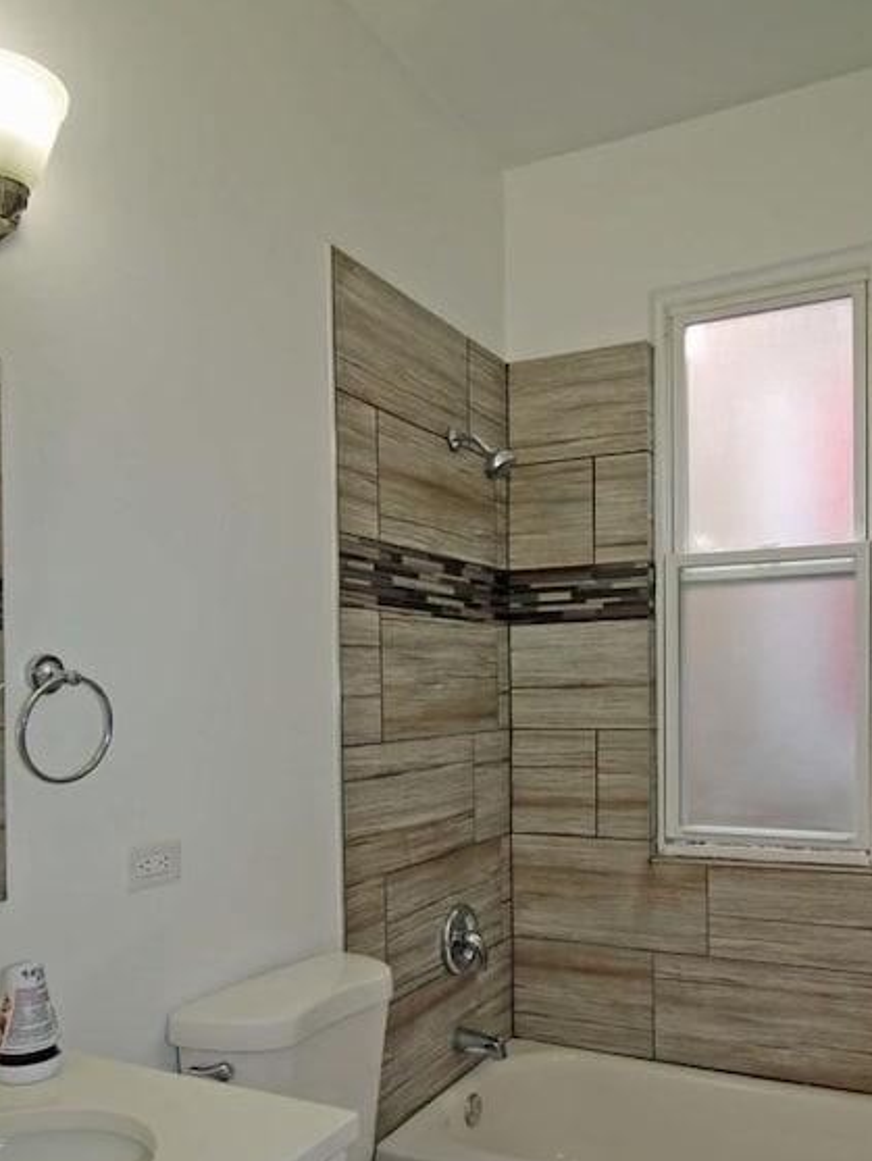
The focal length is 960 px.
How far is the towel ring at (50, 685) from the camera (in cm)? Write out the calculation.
Edge pixels: (54, 654), (55, 787)
Physical span ≈ 19.4 cm
Apparent span = √((55 − 54)² + (787 − 654)²) = 133 px
Distance from the camera = focal length × physical span / apparent span = 960 × 19.4 / 133 = 140.0 cm
